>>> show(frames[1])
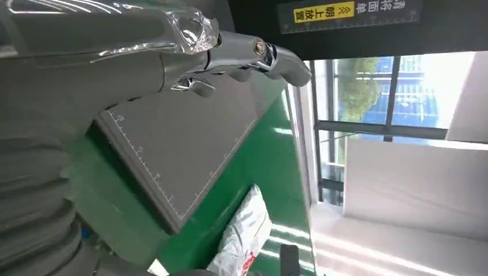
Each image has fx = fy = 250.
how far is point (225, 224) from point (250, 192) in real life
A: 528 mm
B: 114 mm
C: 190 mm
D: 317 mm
B
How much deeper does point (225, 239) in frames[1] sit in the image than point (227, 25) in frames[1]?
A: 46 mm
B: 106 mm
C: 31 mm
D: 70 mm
B
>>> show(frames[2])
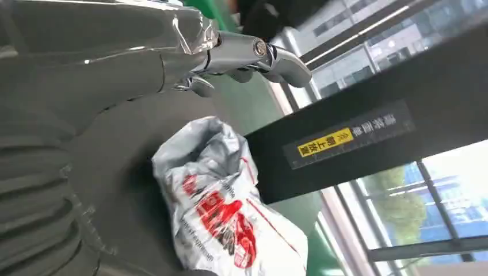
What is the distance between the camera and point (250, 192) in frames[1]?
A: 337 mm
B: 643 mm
B
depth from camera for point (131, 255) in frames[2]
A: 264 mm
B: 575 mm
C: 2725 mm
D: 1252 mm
A
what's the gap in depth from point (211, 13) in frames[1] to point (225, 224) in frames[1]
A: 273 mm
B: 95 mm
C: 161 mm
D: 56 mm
C
